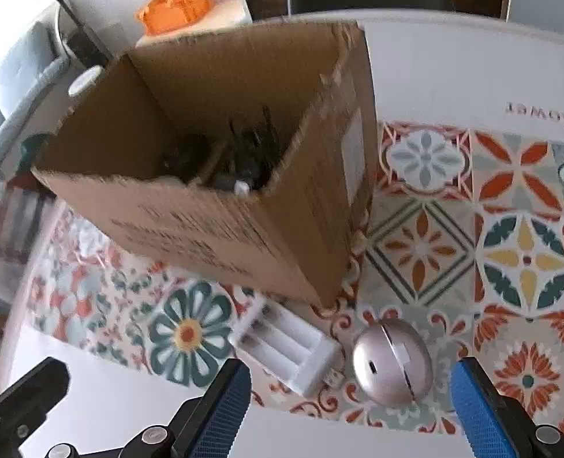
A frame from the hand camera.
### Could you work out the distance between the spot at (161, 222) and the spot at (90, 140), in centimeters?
About 15.2 centimeters.

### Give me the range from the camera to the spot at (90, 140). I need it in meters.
About 0.287 meters.

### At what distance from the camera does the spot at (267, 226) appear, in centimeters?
About 16.0 centimeters.

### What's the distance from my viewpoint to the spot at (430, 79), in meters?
About 0.377 meters.

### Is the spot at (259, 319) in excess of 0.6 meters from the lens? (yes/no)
No.

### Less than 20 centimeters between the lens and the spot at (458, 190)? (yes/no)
No.

